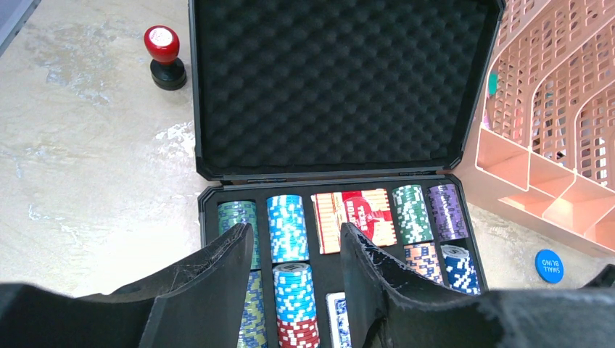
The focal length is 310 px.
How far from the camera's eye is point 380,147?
0.389 meters

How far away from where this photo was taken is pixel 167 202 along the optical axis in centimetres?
35.5

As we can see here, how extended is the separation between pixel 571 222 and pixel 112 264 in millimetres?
638

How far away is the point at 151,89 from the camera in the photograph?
15.33 inches

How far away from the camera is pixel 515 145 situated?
1.360ft

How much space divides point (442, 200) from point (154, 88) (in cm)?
38.6

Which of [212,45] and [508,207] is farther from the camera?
[508,207]

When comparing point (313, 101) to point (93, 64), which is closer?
point (313, 101)

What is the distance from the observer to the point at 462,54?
0.369m

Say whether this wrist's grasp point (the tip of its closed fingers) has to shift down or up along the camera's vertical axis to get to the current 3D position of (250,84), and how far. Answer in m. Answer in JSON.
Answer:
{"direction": "up", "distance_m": 0.119}

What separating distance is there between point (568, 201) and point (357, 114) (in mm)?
395

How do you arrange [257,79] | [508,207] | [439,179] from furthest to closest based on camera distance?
1. [508,207]
2. [439,179]
3. [257,79]

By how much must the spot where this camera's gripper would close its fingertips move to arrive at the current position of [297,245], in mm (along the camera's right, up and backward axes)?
(-7, -44, -167)

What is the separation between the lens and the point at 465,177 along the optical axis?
0.413 metres

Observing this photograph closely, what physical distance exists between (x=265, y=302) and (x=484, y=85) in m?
0.393

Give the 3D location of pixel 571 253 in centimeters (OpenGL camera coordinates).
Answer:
(42.4, -12.5, -50.3)

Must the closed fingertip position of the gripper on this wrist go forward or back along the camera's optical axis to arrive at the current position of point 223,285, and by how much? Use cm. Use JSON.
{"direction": "back", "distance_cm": 5.2}

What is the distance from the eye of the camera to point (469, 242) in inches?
15.46

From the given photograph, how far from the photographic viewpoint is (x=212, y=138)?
32.2cm

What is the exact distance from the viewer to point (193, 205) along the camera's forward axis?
0.363 metres

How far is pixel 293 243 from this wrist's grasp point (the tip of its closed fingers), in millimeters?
172

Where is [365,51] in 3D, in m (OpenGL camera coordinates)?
(0.057, 0.137, -0.337)

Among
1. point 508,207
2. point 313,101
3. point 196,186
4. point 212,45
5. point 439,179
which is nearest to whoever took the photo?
point 212,45

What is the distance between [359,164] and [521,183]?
22.0 centimetres

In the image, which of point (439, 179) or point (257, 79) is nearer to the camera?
point (257, 79)

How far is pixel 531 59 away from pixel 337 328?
500mm

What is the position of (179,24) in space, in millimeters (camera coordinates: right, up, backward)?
(-184, 211, -427)
